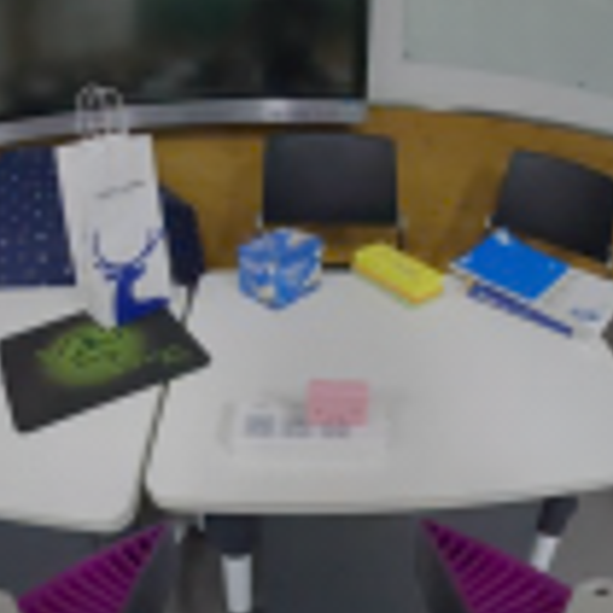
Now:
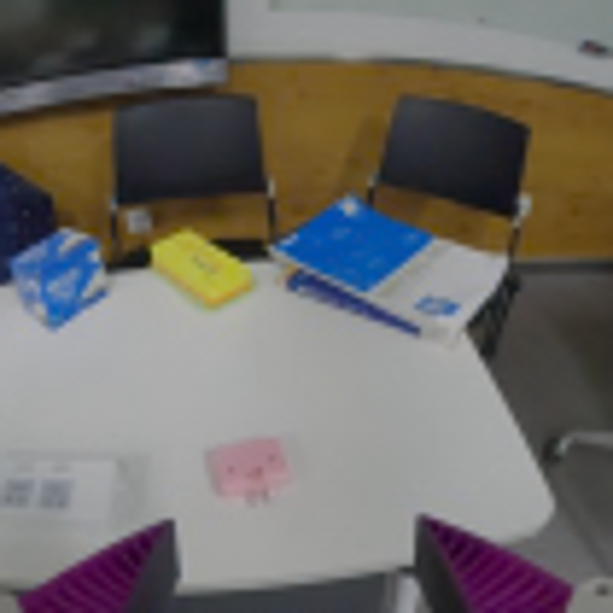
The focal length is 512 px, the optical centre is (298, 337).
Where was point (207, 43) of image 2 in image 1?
[351, 85]
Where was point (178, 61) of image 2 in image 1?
[315, 95]
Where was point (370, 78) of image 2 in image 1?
[477, 126]
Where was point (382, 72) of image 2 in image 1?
[487, 121]
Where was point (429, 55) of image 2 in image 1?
[526, 108]
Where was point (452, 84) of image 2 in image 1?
[545, 135]
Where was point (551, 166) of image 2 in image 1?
out of view
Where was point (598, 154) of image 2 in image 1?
out of view
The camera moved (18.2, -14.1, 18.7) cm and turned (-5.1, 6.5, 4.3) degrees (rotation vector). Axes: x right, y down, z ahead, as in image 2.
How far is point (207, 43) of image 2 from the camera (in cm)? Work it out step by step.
In image 1: (351, 85)
Lens distortion: too large to triangulate
Depth ≈ 137.8 cm
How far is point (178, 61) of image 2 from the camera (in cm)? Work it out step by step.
In image 1: (315, 95)
Lens distortion: too large to triangulate
Depth ≈ 139.8 cm
